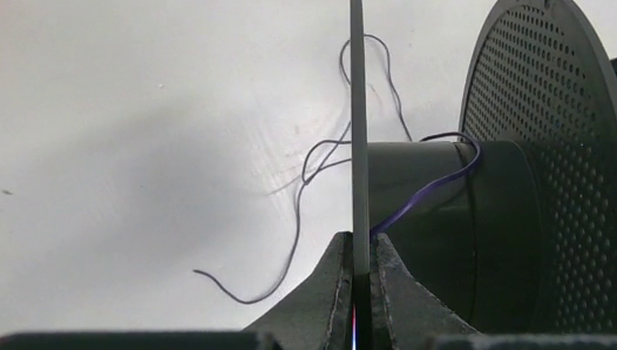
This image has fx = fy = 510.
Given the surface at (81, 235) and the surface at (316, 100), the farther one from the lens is the surface at (316, 100).
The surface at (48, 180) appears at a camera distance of 0.40 m.
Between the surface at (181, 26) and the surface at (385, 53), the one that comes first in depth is the surface at (181, 26).
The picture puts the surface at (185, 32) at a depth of 0.45 m.
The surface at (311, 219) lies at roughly 0.48 m from the camera.
